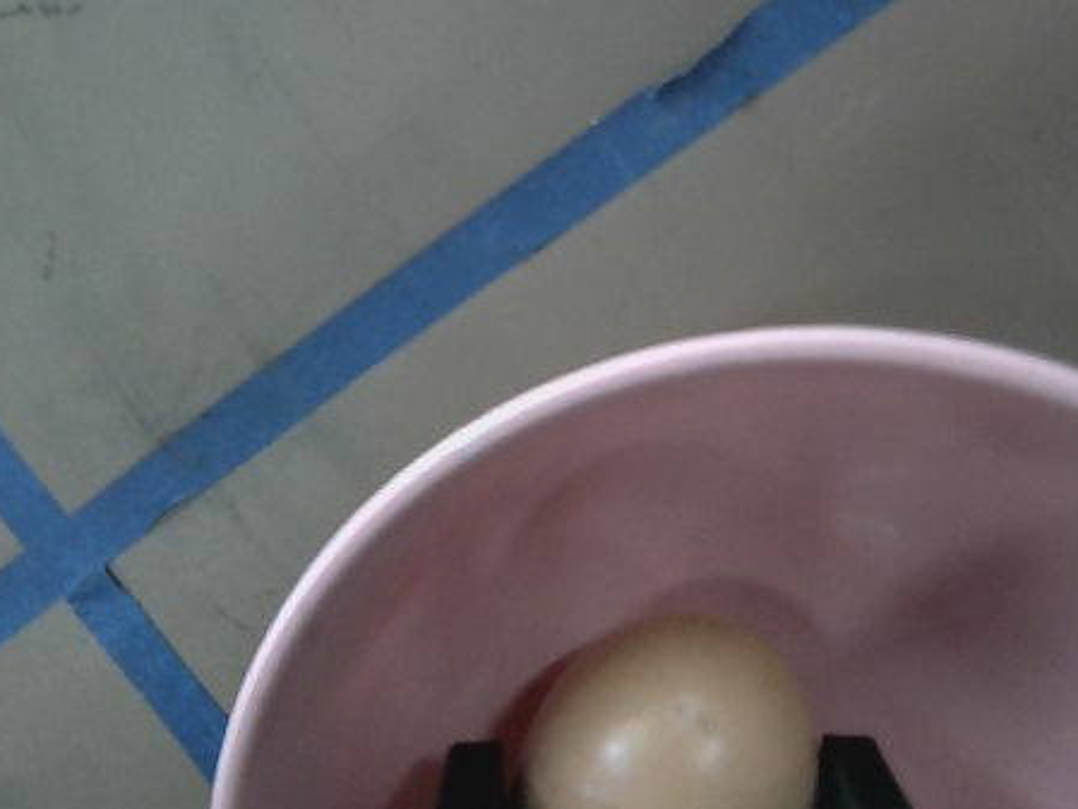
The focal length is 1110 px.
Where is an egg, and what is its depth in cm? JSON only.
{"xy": [671, 745], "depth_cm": 13.4}
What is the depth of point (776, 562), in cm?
16.0
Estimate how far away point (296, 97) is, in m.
0.166
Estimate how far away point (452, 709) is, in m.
0.160
